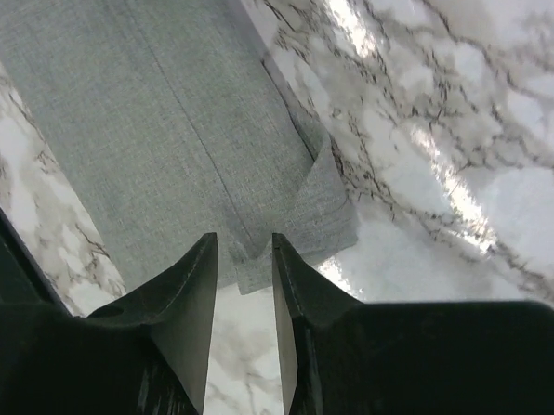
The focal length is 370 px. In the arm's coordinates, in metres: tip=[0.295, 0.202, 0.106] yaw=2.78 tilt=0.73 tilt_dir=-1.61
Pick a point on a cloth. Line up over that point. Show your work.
Cloth: pixel (175, 138)
Spot straight below the gripper: (285, 202)
Offset right in the image: about -0.075 m
Offset up in the image: about 0.038 m
Image right, in the arm's axes = (cos(yaw), sin(yaw)) = (cos(2.78), sin(2.78)) = (-0.935, 0.354)
Image up, in the arm's axes = (-sin(yaw), cos(yaw)) = (-0.354, -0.935)
Move = offset right * image right + offset up * image up = -0.075 * (-0.935, 0.354) + 0.038 * (-0.354, -0.935) = (0.057, -0.062) m
New position = tip + move = (0.295, 0.202) + (0.057, -0.062) = (0.352, 0.140) m
Length of the move = sqrt(0.057^2 + (-0.062)^2) = 0.084 m
Lined up already (within 0.02 m)? 0.084 >= 0.02, so no
